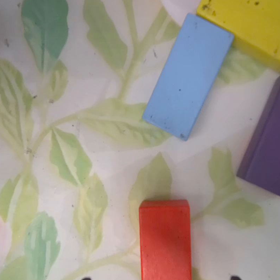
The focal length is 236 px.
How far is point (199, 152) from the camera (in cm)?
14.6
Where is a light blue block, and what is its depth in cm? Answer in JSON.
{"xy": [187, 77], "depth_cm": 13.0}
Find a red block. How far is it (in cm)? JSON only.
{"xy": [167, 255], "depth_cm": 13.3}
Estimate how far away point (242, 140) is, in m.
0.14
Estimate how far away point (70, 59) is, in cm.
14.6
